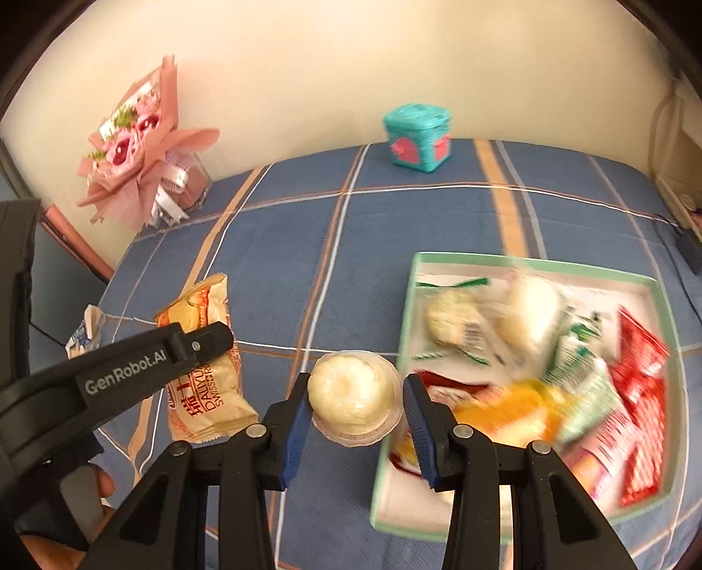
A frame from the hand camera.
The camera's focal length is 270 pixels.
Of the two, the pudding cup at x=356, y=401 and pixel x=212, y=308, which one is farther back? Answer in JSON.
Answer:
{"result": "pixel x=212, y=308"}
Of the two, pixel x=277, y=332 and pixel x=576, y=340, which one is farther back? Answer in JSON.
Answer:
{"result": "pixel x=277, y=332"}
Of the two, pixel x=204, y=211 and pixel x=378, y=224, which one is farther back? Answer in JSON.
Answer:
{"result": "pixel x=204, y=211"}
